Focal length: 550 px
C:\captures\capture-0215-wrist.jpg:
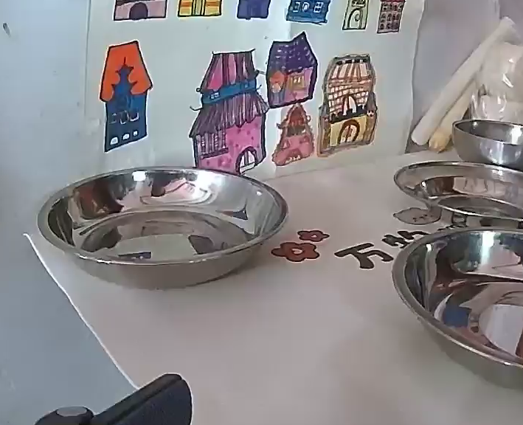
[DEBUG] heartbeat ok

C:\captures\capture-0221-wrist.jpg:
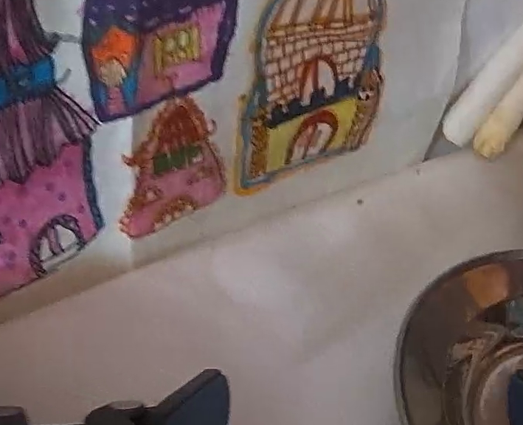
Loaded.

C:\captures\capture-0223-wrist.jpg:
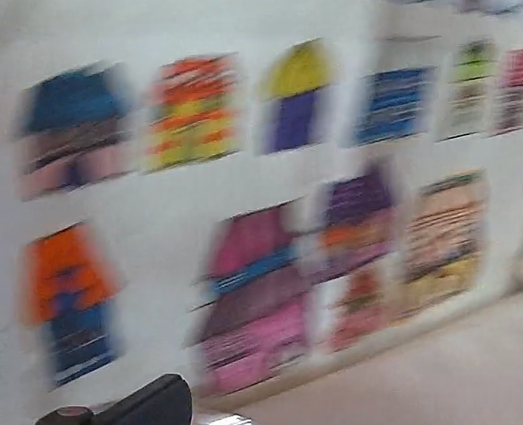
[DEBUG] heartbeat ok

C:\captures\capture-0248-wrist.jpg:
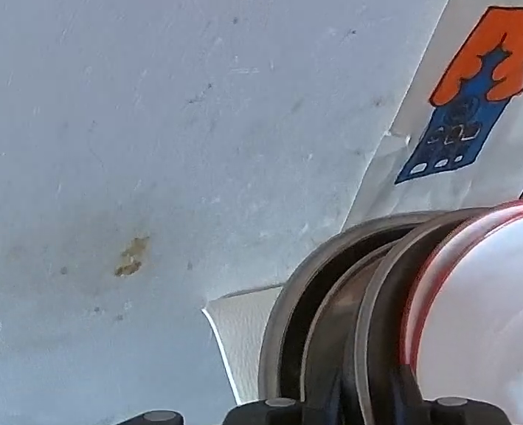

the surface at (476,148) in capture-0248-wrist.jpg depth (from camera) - 8.3 inches
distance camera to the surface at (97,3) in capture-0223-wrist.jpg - 8.2 inches
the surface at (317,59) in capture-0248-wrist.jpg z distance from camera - 6.1 inches
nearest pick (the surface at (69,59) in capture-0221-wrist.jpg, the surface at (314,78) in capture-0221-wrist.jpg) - the surface at (69,59) in capture-0221-wrist.jpg
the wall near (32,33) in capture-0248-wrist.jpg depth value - 4.8 inches
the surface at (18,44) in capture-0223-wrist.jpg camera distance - 7.8 inches
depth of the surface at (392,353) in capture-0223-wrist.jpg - 14.1 inches
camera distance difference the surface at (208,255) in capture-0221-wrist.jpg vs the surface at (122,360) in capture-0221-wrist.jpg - 1.9 inches
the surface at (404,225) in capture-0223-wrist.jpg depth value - 13.5 inches
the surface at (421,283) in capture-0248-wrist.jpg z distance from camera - 5.7 inches
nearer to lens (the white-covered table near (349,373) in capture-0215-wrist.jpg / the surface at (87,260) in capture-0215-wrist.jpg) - the white-covered table near (349,373) in capture-0215-wrist.jpg
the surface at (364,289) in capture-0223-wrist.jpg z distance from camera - 13.5 inches
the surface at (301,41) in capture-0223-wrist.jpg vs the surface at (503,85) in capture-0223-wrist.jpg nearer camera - the surface at (301,41) in capture-0223-wrist.jpg
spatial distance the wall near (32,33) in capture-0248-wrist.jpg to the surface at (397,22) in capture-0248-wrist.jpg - 4.0 inches
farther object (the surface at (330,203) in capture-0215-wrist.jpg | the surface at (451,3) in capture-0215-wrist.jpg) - the surface at (451,3) in capture-0215-wrist.jpg
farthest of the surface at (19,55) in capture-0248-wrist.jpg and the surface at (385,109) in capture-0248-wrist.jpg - the surface at (385,109) in capture-0248-wrist.jpg
